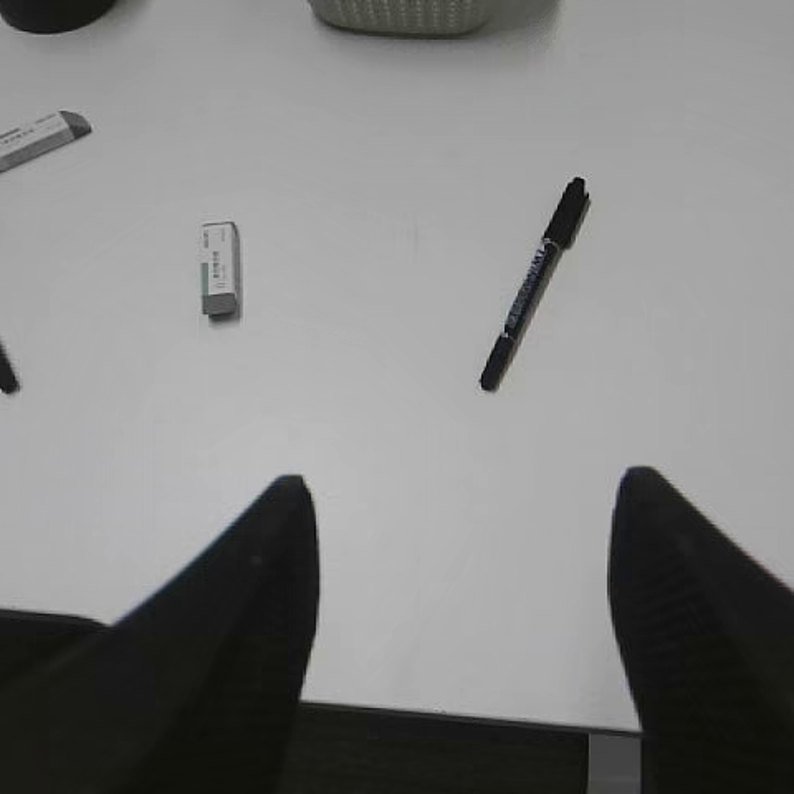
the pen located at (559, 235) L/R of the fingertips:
right
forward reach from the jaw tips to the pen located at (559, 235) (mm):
304
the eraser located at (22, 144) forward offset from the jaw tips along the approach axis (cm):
36
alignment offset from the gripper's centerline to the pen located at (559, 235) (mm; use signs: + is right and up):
52, -38
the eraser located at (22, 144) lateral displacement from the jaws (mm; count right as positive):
-236
